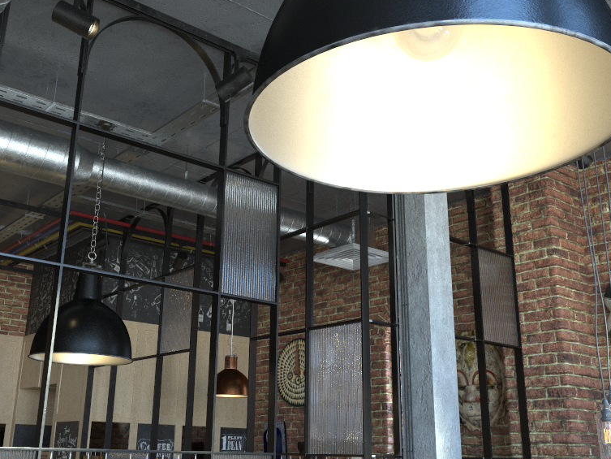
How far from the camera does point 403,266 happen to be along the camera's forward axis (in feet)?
12.8

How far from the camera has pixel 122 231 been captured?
5877mm

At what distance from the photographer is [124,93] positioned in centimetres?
396

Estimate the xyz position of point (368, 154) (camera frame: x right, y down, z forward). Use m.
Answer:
(0.11, -0.13, 1.26)

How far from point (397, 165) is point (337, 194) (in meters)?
4.26

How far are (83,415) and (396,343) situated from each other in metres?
3.24

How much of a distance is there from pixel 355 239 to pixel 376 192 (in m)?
4.26

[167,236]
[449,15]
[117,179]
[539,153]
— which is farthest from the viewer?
[167,236]

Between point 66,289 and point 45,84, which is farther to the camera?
point 66,289

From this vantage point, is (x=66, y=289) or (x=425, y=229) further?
(x=66, y=289)

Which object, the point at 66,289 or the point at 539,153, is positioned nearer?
the point at 539,153

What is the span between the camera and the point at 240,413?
6.95 m

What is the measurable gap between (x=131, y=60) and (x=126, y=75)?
6.7 inches

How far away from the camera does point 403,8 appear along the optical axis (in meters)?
0.78

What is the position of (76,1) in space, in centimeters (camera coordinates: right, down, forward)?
(-89, -89, 273)

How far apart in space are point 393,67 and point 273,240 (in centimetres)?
222

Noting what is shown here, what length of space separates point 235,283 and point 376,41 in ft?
6.94

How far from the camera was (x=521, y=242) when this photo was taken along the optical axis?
4741 mm

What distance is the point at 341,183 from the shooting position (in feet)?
4.03

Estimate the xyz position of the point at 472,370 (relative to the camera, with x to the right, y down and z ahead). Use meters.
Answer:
(1.18, 0.99, 5.13)

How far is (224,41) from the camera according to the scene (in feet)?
10.4

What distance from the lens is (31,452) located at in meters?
2.46

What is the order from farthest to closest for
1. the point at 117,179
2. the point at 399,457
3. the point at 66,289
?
1. the point at 66,289
2. the point at 117,179
3. the point at 399,457
